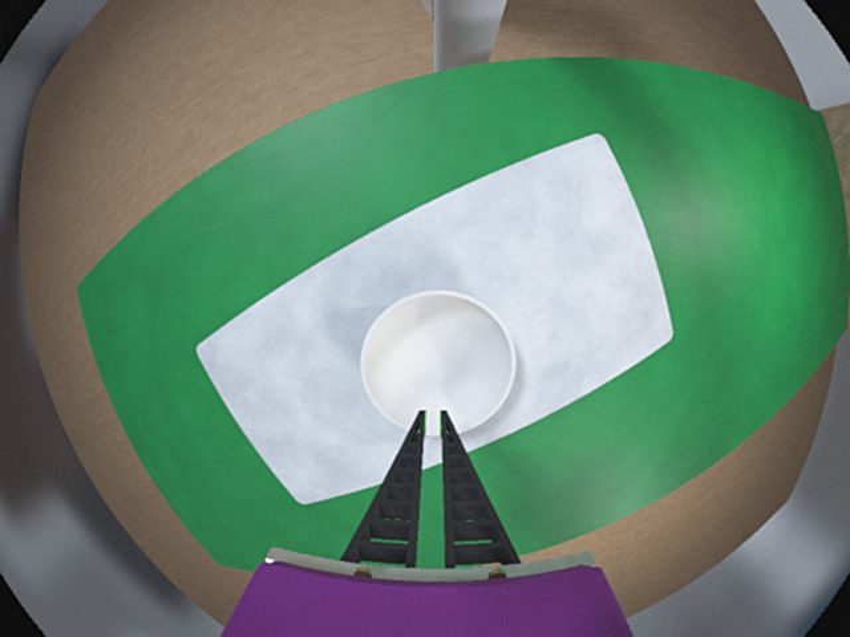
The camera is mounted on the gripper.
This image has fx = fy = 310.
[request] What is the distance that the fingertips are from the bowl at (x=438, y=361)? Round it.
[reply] 0.09 m
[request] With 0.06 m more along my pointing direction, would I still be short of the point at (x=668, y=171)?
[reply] Yes
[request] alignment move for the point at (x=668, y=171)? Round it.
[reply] Right: 0.25 m, up: 0.20 m
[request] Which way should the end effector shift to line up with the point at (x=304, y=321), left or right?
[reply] Left
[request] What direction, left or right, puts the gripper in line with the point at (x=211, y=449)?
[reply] Left
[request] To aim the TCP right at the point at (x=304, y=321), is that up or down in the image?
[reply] Up
